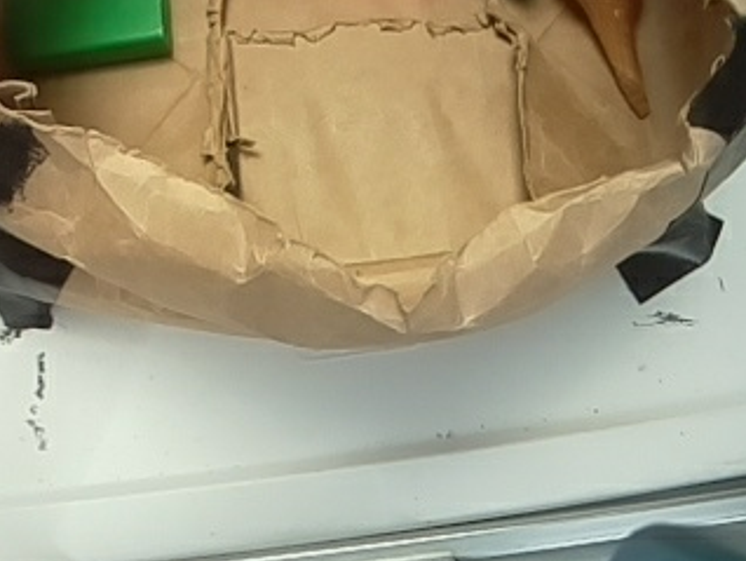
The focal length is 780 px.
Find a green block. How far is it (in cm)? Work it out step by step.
Position in the image: (109, 19)
Opposite edges: (5, 33), (168, 11)
Size in pixels = sqrt((168 - 5)^2 + (33 - 11)^2) = 164 px
Real size: about 6.2 cm
Distance from the camera = focal length * real size / size in pixels = 780 * 6.2 / 164 = 29.5 cm
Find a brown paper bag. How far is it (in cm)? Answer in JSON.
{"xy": [374, 156], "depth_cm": 28.3}
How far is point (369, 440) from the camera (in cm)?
28.0
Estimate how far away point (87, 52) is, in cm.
28.3
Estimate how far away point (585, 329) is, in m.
0.280
